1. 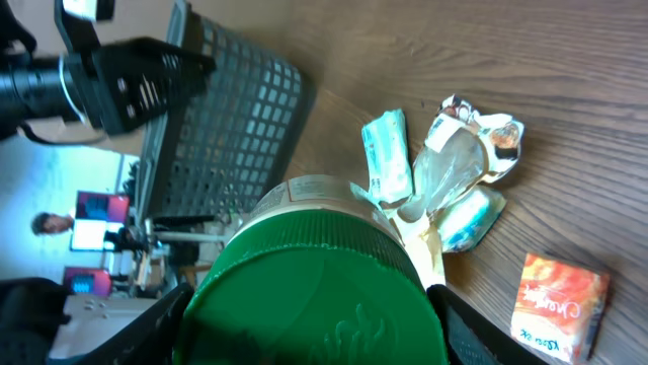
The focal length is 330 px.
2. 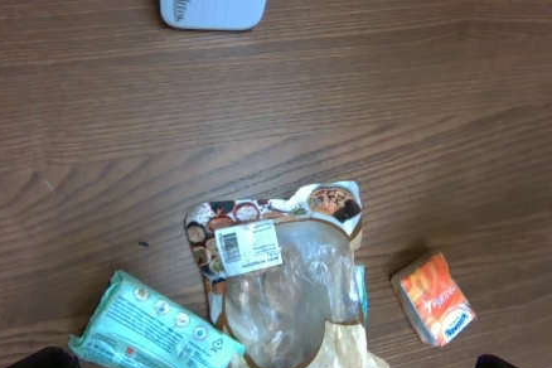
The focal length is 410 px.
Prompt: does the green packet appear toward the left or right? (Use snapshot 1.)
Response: right

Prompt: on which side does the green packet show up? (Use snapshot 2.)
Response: left

